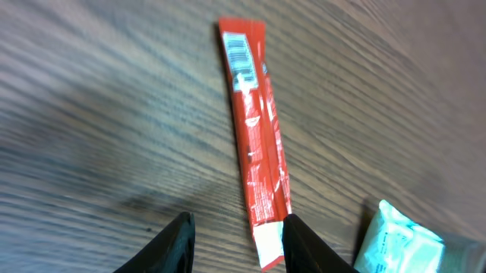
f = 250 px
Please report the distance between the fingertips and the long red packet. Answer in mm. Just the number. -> 63
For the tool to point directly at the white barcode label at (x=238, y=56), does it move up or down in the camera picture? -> up
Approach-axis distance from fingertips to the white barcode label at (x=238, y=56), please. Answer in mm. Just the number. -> 73
